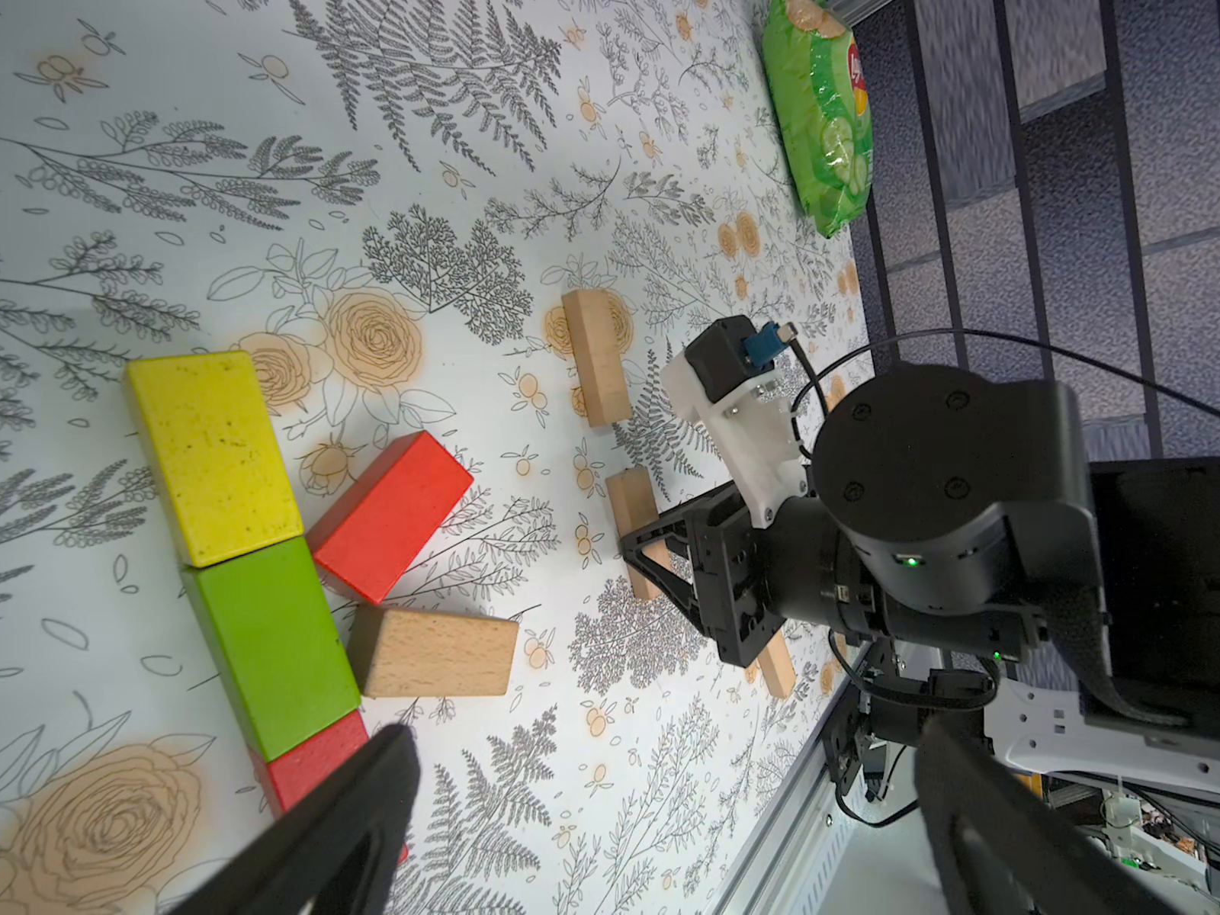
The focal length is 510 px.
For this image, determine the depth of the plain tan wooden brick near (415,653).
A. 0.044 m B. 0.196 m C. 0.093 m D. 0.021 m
B.
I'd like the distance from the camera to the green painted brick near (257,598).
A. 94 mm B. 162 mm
B.
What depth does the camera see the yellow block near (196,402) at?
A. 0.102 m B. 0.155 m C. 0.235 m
B.
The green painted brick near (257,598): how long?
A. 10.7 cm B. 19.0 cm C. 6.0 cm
C.
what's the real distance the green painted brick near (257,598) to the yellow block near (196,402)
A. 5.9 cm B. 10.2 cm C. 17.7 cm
A.
